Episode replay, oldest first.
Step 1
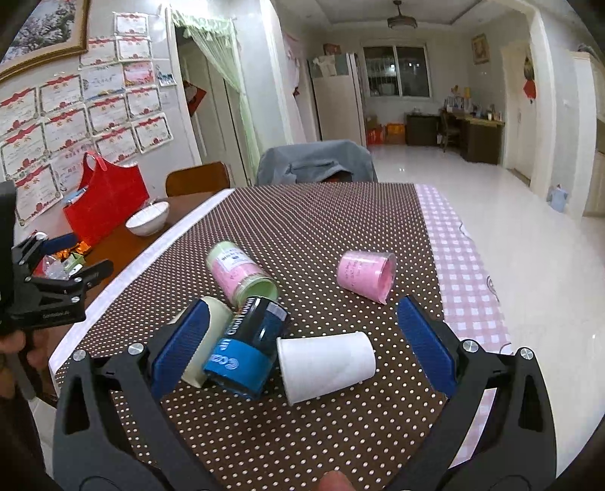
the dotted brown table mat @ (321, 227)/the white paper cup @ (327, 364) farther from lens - the dotted brown table mat
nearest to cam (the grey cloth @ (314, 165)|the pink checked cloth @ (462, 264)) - the pink checked cloth
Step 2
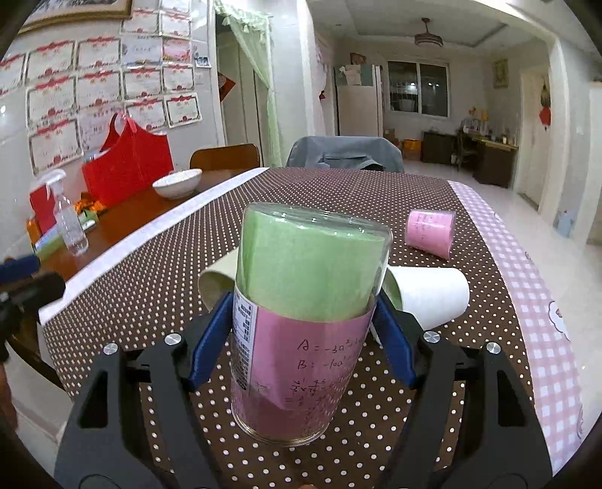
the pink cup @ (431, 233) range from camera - 27 centimetres
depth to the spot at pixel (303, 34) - 173 centimetres
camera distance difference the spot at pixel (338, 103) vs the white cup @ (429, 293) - 319 centimetres
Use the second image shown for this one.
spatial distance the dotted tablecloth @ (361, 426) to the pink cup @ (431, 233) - 24 centimetres
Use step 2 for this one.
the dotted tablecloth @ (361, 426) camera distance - 12 centimetres
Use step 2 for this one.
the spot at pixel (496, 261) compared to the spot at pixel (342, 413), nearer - the spot at pixel (342, 413)
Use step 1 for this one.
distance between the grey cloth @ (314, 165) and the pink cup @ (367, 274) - 74 centimetres
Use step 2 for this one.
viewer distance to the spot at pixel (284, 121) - 224 centimetres
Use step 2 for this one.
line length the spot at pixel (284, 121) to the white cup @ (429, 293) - 243 centimetres
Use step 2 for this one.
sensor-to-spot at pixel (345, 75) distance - 305 centimetres
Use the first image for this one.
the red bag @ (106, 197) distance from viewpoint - 71 centimetres
